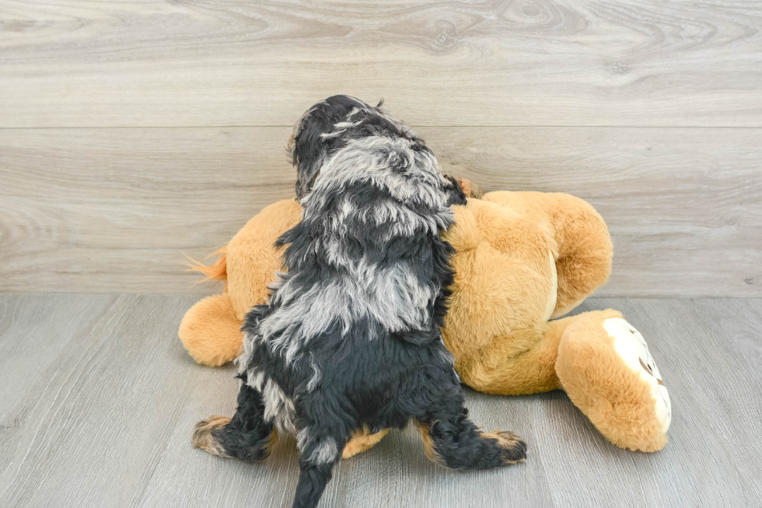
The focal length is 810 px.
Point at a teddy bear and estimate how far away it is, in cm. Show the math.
Location: (489, 311)
Edge pixels: (197, 264), (644, 342)
Apparent size = √((644 − 197)² + (342 − 264)²) = 454 px
Physical size ≈ 44.0 cm
Distance = focal length × physical size / apparent size = 810 × 44.0 / 454 = 78.5 cm
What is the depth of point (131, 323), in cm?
95.3
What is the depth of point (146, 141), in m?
0.923
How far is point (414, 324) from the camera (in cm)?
69.0
